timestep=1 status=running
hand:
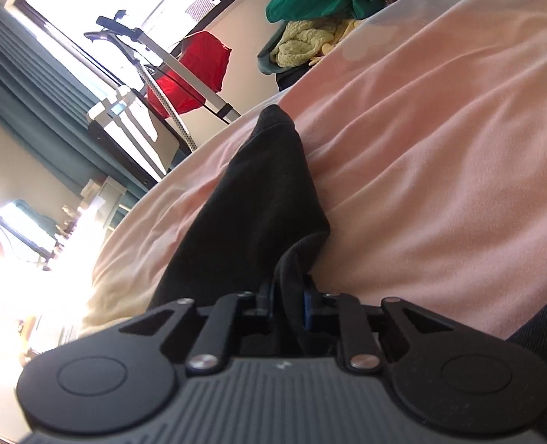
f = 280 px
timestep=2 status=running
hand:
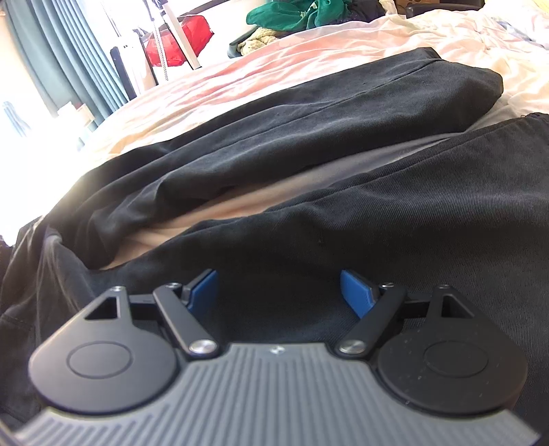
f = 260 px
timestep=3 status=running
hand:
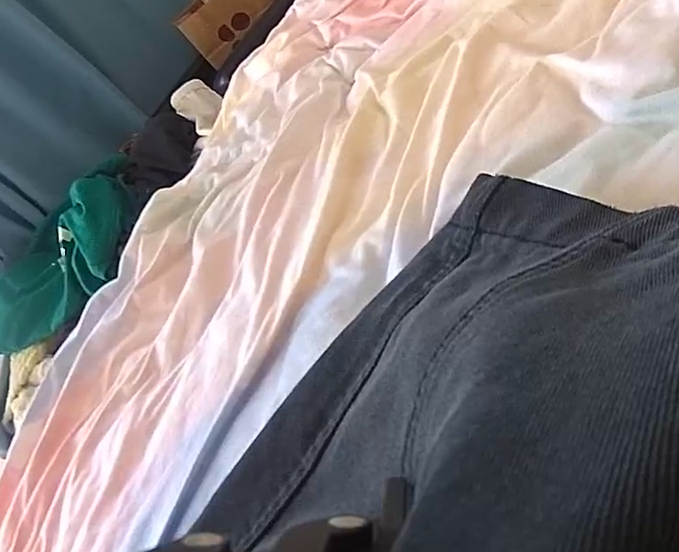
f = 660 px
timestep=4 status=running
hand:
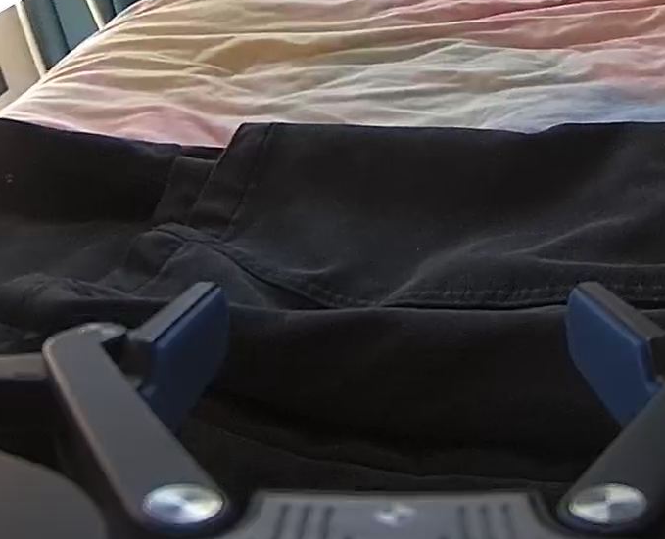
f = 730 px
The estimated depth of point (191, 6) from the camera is 80.4 centimeters.
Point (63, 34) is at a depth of 224.7 centimeters.
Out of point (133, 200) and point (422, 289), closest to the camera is point (422, 289).
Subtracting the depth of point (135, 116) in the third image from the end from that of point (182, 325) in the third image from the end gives -47.8 centimeters.
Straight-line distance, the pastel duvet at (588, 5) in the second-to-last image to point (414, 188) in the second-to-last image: 16.2 centimeters.
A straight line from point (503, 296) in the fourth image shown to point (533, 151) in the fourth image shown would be 11.3 centimeters long.
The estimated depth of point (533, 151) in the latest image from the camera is 36.1 centimeters.
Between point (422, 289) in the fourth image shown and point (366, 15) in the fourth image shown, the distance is 47.8 centimeters.
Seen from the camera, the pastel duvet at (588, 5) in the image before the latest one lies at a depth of 37.0 centimeters.
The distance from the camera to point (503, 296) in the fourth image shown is 28.2 centimeters.
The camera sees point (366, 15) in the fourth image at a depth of 70.0 centimeters.
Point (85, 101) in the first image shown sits 127.3 centimeters from the camera.
